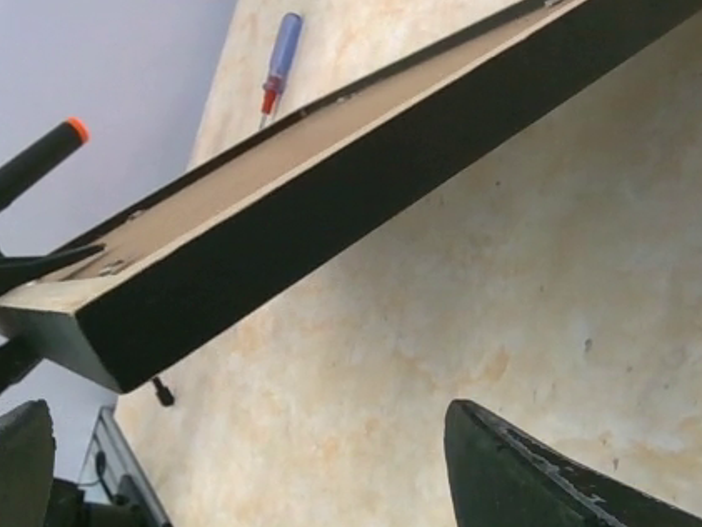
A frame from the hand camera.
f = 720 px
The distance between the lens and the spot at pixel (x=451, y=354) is 42.4 cm.
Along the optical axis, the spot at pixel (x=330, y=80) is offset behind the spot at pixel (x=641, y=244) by 32.1 cm.
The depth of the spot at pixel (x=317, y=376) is 54.3 cm.
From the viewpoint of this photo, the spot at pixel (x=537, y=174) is 40.8 cm away.
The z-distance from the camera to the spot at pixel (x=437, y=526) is 39.2 cm.
